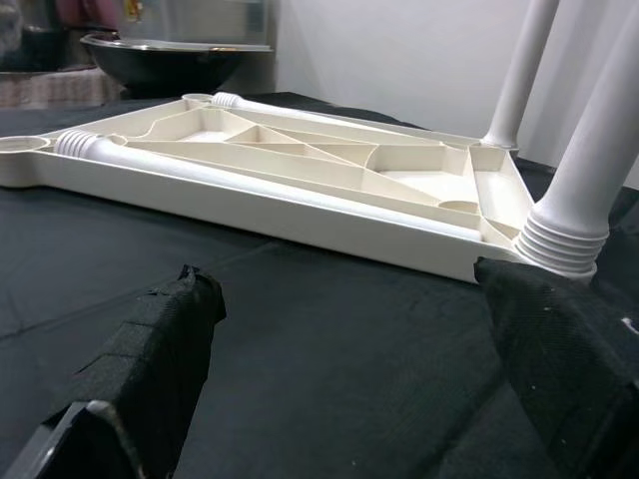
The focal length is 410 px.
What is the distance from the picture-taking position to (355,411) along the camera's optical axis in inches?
7.87

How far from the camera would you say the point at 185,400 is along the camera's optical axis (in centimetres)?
8.0

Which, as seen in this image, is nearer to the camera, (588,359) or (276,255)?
(588,359)

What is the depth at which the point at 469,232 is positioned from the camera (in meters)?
0.308

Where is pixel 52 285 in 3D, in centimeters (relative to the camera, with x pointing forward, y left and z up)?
(26.9, 18.7, -3.2)

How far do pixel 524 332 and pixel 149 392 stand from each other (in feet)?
0.236

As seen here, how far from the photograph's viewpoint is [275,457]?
0.175 m

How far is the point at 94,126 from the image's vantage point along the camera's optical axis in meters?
0.464

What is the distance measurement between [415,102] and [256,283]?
63.8cm

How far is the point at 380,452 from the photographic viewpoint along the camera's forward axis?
181mm

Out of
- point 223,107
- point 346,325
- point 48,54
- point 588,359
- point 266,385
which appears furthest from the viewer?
point 48,54

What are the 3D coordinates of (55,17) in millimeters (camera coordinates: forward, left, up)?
(1007, 692, 553)

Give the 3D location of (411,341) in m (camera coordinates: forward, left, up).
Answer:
(0.249, -0.049, -0.063)

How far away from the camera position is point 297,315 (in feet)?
0.861

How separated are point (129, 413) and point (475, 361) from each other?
21.4cm

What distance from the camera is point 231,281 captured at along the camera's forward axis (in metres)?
0.289

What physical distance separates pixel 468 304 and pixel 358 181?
6.88 inches

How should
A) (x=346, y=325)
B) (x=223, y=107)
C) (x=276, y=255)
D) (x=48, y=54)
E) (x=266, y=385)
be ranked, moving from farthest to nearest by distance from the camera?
(x=48, y=54), (x=223, y=107), (x=276, y=255), (x=346, y=325), (x=266, y=385)

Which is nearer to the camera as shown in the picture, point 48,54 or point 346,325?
point 346,325

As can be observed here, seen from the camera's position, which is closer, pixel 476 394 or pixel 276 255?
pixel 476 394

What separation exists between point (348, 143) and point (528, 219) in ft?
0.878

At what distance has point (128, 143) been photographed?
17.01 inches

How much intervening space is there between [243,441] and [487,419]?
0.118 meters
